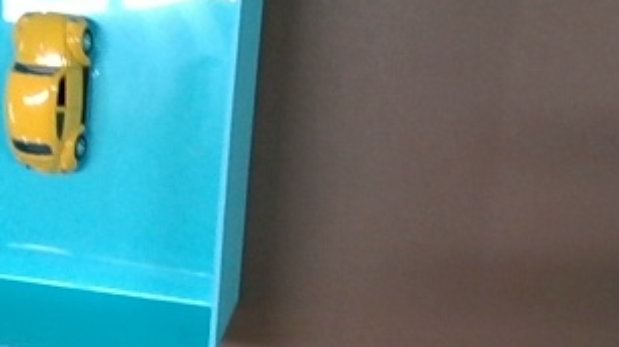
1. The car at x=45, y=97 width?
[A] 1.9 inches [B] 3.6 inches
[A]
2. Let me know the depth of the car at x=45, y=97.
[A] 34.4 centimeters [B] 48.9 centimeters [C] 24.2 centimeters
[B]
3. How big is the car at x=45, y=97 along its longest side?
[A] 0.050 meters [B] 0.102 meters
[B]
